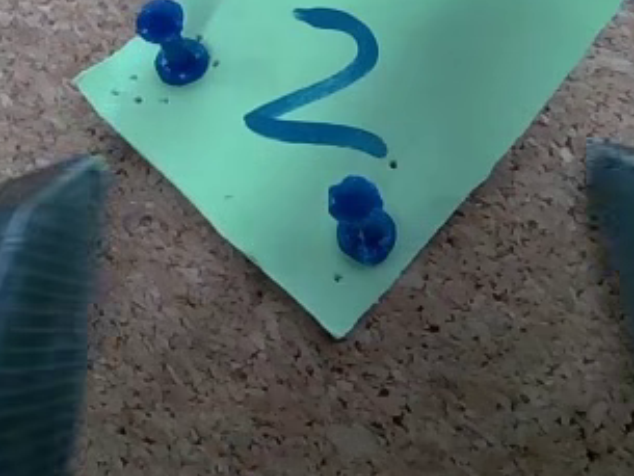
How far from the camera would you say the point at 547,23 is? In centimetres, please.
12.1 cm
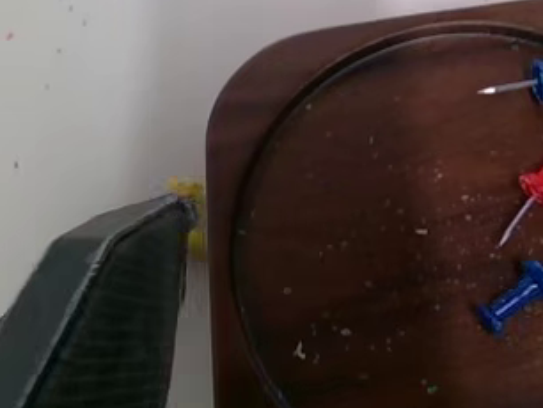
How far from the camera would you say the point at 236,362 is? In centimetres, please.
12.8 cm
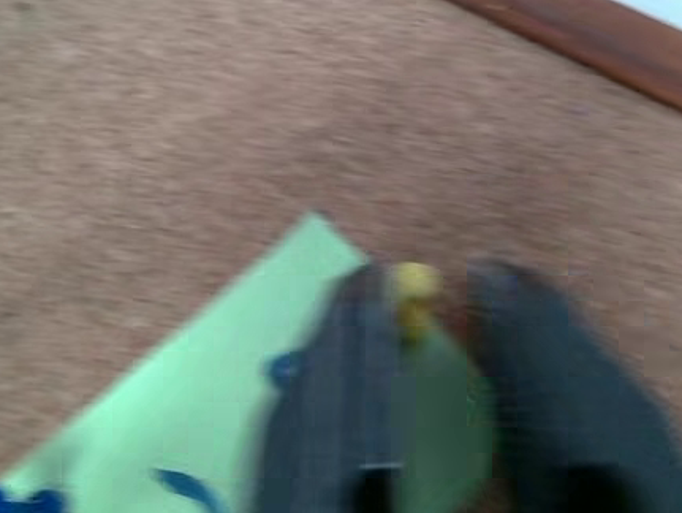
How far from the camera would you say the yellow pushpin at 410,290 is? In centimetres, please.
9.5 cm
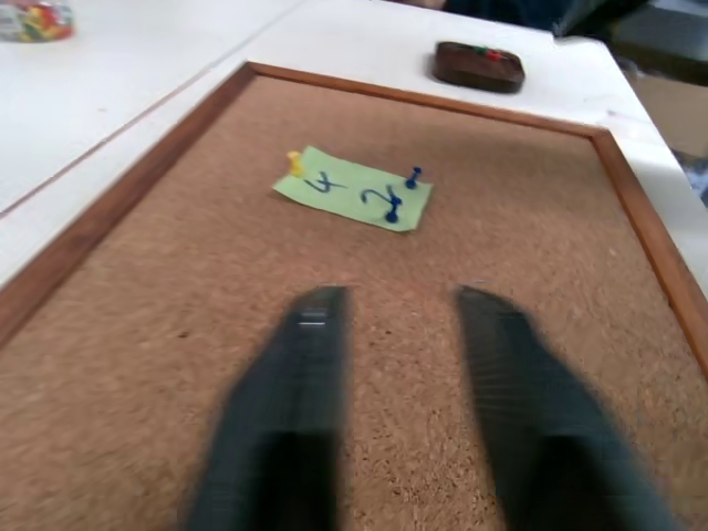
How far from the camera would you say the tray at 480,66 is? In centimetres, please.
41.7 cm
